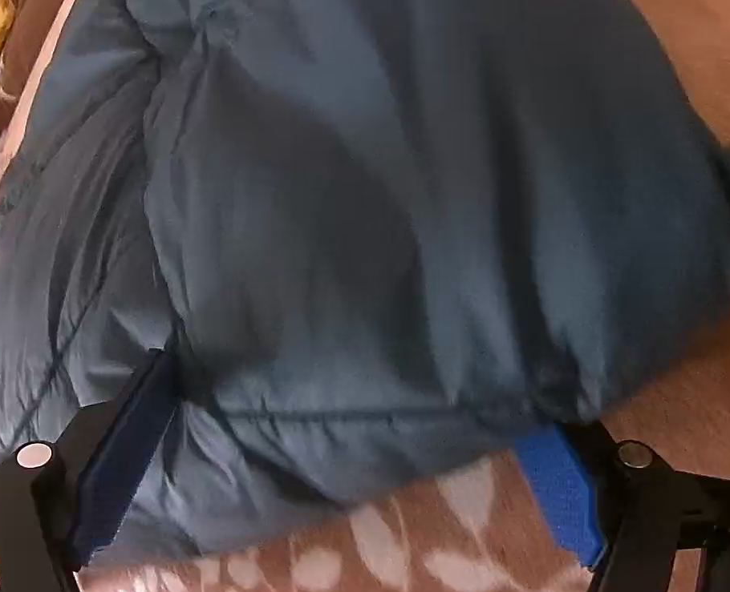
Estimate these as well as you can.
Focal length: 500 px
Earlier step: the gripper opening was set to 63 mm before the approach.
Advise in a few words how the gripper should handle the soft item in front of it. Grip a fold firmly, lift slowly
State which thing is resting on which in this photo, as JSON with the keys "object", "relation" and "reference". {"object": "quilted fabric item", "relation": "on", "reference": "patterned surface"}
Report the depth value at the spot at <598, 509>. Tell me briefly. Maybe 71 millimetres.
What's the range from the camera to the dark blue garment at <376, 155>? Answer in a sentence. Its depth is about 106 millimetres.
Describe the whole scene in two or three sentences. A dark blue-grey quilted fabric item, possibly a padded jacket or a blanket, fills most of the view. Two black gripper fingers with blue pads reach in from the bottom left and bottom right. Behind the item is a brownish-orange surface with a pale leaf-like pattern.
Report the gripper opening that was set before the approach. 63 mm
